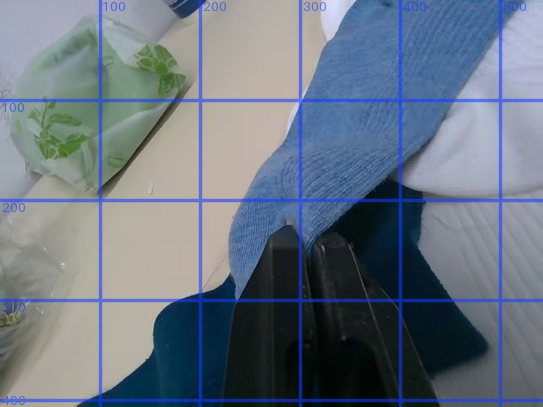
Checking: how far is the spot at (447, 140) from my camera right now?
approximately 11.9 centimetres

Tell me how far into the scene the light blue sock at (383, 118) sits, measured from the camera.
approximately 13.1 centimetres

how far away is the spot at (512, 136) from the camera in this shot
approximately 10.7 centimetres

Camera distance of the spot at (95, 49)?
approximately 29.9 centimetres

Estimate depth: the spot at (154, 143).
approximately 29.9 centimetres

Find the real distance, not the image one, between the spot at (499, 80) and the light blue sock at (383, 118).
approximately 4.2 centimetres

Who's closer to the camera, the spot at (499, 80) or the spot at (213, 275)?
the spot at (499, 80)

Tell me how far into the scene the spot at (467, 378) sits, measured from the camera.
approximately 8.3 centimetres

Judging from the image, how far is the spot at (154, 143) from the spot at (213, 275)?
approximately 18.1 centimetres

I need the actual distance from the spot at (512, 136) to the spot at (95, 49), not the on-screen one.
approximately 32.5 centimetres

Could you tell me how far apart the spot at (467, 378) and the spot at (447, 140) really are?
approximately 7.6 centimetres

